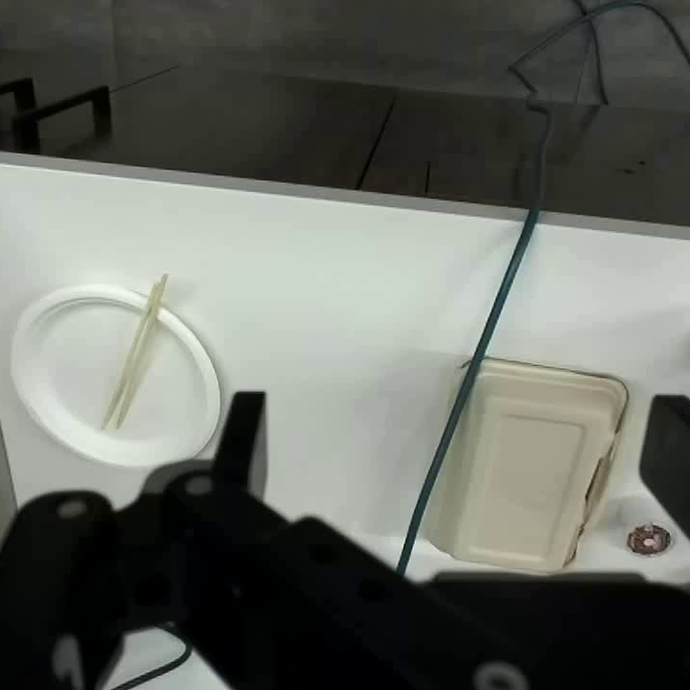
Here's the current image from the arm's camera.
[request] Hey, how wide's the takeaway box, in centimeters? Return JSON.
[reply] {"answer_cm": 14.6}
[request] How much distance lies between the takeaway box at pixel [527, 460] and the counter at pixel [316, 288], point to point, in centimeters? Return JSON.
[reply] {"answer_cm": 24.5}
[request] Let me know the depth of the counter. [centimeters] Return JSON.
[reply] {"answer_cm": 65.7}
